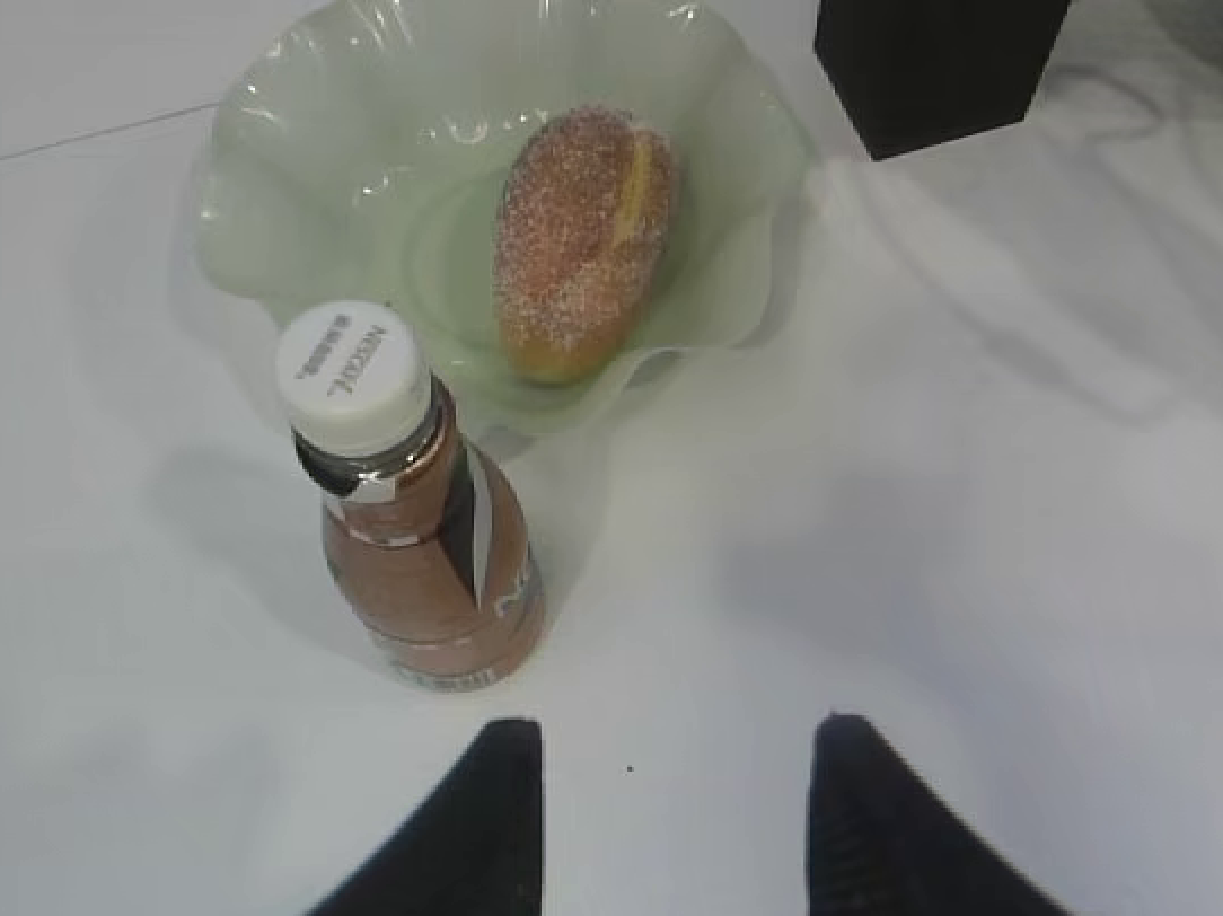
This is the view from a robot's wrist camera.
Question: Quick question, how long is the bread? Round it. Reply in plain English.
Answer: That's around 0.10 m.

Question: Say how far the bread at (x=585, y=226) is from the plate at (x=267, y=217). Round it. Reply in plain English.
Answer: roughly 0.12 m

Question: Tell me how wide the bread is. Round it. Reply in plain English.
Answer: 0.06 m, roughly.

